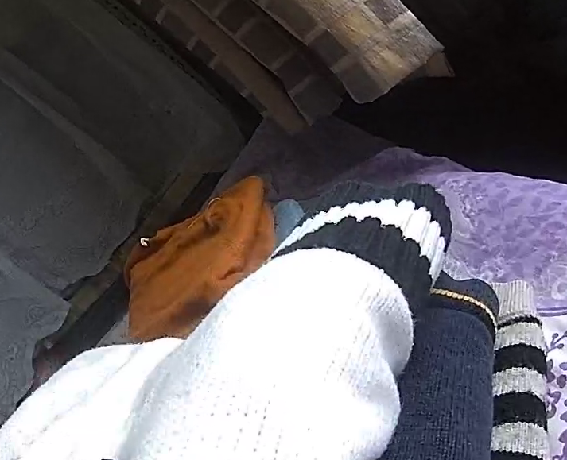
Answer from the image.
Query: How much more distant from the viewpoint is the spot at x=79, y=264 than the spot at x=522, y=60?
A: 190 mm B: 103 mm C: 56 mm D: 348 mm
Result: D
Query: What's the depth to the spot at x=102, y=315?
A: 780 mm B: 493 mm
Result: A
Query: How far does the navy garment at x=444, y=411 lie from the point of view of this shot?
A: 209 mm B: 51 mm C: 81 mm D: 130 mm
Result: D
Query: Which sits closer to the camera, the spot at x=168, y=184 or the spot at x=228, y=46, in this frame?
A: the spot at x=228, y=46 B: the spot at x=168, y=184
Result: A
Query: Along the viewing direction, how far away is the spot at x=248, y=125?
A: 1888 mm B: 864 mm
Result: B
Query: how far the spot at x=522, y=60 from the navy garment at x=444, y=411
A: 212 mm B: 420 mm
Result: B
